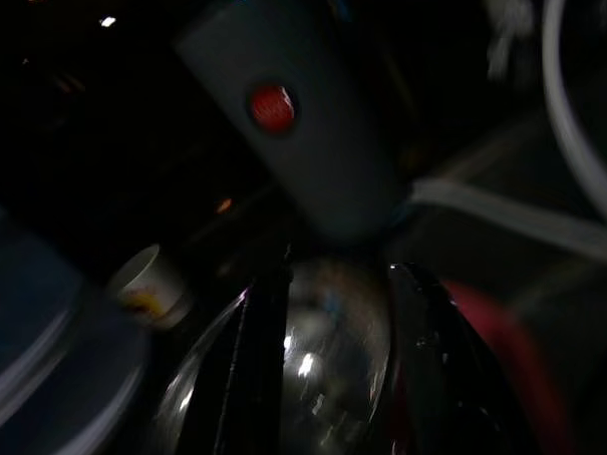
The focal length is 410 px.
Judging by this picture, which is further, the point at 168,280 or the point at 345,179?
the point at 168,280

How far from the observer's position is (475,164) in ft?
1.443

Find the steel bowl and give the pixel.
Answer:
(331, 360)

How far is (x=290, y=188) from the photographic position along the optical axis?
0.389 m

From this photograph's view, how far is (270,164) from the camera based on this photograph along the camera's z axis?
0.376 metres

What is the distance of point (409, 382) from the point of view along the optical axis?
0.250 feet

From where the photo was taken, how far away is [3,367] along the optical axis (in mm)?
343

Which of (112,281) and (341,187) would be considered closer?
(341,187)

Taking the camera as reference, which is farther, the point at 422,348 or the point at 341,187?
the point at 341,187

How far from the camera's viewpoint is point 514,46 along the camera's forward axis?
42.4 cm

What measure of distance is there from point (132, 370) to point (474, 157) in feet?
1.424

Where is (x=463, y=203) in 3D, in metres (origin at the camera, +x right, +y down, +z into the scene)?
(0.171, -0.025, 0.432)

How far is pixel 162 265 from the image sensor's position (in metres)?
0.479

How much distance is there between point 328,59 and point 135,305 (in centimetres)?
33.4

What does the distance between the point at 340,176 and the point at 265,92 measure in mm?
101

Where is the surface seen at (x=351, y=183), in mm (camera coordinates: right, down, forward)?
(45, -41, 382)

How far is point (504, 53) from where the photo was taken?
437 millimetres

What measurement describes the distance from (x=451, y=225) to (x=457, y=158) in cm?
7.6
